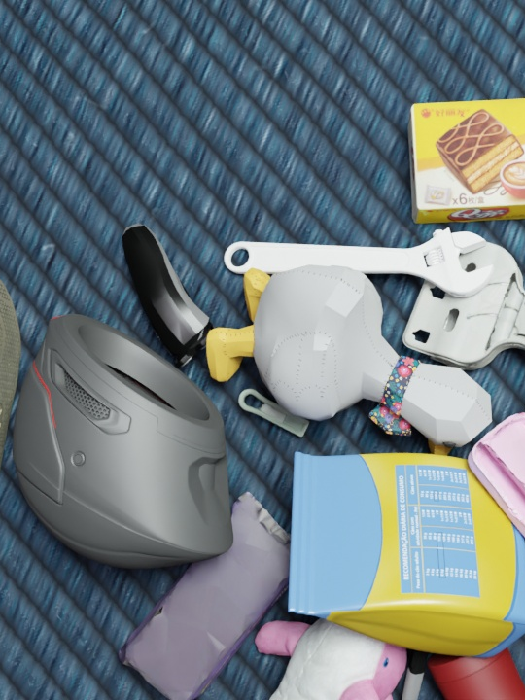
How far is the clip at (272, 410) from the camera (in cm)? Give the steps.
Opposite edges: (238, 395), (307, 429)
Actual size ≈ 7.7 cm
Apparent size = √((307 - 238)² + (429 - 395)²) = 77 px
Focal length ≈ 890 px
Distance = focal length × actual size / apparent size = 890 × 7.7 / 77 = 89.0 cm
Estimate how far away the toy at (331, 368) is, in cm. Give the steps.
Opposite edges: (205, 339), (490, 396)
Actual size ≈ 26.7 cm
Apparent size = √((490 - 205)² + (396 - 339)²) = 291 px
Distance = focal length × actual size / apparent size = 890 × 26.7 / 291 = 81.7 cm
